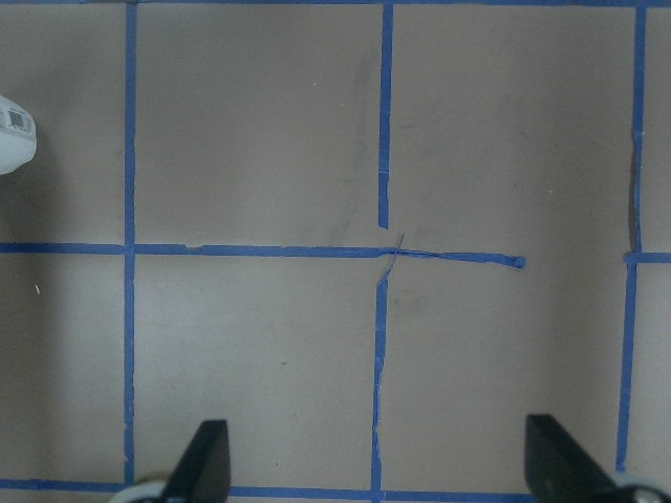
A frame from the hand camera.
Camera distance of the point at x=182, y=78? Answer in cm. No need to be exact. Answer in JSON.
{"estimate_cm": 46}
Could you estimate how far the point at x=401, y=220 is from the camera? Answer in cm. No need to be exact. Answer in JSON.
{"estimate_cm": 46}
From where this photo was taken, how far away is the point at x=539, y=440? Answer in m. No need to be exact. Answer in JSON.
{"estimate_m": 0.14}
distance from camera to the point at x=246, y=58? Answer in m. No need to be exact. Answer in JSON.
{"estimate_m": 0.46}
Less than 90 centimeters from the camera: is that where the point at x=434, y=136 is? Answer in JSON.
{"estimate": true}
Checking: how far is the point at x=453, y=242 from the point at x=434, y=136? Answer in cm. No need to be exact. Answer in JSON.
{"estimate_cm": 10}
